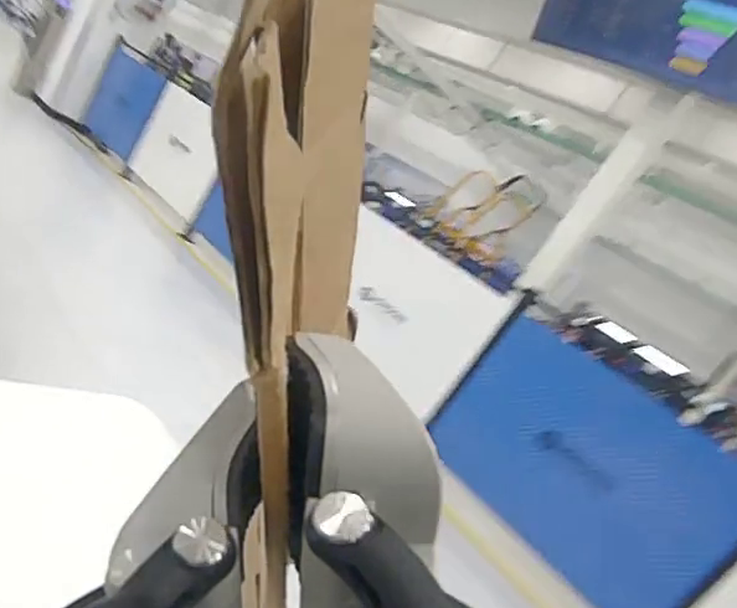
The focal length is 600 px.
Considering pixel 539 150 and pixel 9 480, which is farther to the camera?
pixel 539 150

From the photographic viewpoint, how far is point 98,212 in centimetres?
472.7

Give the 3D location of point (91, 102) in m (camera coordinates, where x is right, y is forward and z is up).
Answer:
(-2.610, 5.628, 1.974)

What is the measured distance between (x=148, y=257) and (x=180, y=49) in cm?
211.6

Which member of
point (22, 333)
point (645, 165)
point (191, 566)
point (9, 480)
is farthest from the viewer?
point (645, 165)

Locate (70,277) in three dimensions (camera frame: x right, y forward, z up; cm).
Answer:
(-163.8, 318.1, 17.0)

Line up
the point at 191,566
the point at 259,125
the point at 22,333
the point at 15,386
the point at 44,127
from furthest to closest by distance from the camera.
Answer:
the point at 44,127
the point at 22,333
the point at 15,386
the point at 259,125
the point at 191,566

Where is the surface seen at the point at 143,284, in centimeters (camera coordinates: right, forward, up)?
(-147.7, 392.6, 14.5)

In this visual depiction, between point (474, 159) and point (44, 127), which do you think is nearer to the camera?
point (474, 159)

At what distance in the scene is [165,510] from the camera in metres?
0.087

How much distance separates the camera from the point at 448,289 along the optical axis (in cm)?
372.4

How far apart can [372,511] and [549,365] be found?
3.400 metres

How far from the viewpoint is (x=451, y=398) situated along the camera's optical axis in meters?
3.519

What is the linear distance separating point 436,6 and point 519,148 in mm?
1547

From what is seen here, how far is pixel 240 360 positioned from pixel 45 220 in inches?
63.05

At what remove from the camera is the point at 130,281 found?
380.5 cm

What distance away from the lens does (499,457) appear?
3297mm

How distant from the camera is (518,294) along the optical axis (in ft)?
11.886

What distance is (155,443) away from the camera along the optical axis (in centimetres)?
92.4

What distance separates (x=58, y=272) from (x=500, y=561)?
9.416ft

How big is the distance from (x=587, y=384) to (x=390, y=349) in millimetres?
1102

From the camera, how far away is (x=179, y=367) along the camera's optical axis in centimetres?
307.8

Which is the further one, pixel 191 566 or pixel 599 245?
pixel 599 245
